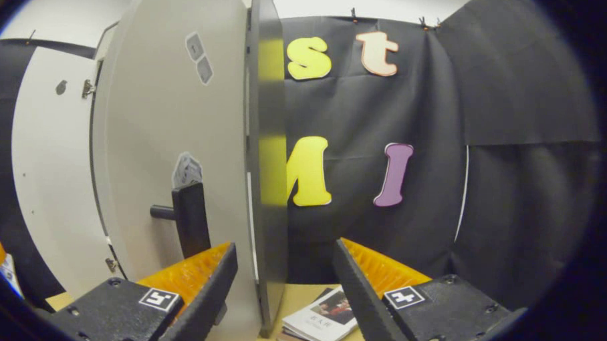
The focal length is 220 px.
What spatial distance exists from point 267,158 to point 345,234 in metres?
0.65

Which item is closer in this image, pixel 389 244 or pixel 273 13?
pixel 273 13

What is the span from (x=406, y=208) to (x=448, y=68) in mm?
752

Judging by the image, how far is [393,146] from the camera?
0.81 meters

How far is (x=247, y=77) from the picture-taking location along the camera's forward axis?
0.30 m

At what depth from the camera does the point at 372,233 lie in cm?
86.5

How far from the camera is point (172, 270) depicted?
0.299ft

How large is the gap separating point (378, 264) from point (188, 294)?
0.10 metres

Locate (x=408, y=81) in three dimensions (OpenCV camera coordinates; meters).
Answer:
(0.461, -0.421, 0.764)

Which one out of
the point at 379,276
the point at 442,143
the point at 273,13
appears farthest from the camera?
the point at 442,143

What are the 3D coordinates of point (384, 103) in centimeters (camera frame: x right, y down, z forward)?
(33.9, -30.5, 79.4)

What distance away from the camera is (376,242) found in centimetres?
87.0

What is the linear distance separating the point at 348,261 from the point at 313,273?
92.0 cm

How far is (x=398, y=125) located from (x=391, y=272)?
819 millimetres

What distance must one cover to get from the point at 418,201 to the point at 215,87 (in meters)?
0.89

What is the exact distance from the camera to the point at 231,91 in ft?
0.86

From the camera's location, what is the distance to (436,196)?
31.36 inches

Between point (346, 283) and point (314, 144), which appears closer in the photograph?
point (346, 283)

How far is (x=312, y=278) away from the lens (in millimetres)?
902

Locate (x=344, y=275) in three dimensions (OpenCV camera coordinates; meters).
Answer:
(0.028, 0.076, 0.119)

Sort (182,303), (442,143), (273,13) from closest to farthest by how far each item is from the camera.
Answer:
1. (182,303)
2. (273,13)
3. (442,143)

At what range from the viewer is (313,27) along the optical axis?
776 millimetres
